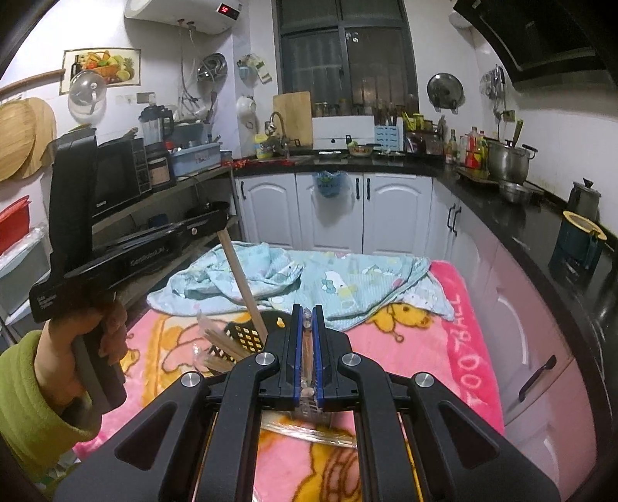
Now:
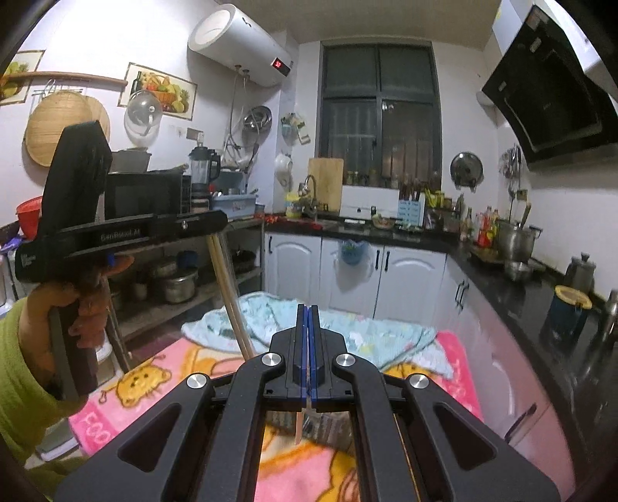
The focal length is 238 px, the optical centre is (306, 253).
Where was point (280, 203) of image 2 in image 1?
[249, 146]
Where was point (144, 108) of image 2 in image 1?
[87, 87]
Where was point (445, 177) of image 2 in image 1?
[423, 99]
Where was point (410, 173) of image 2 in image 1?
[384, 98]
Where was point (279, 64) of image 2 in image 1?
[226, 9]
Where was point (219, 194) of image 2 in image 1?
[179, 149]
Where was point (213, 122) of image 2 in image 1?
[163, 81]
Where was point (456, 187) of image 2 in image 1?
[436, 109]
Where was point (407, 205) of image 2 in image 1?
[384, 130]
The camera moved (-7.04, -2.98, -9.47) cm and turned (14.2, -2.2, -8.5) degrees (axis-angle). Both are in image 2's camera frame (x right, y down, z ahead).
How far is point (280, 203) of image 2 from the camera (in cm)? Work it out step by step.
Same point in image 1: (249, 146)
Lens distortion: too large to triangulate
Depth ≈ 206.2 cm
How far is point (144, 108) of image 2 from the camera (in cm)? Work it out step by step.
Same point in image 1: (87, 87)
Lens distortion: too large to triangulate
Depth ≈ 86.8 cm
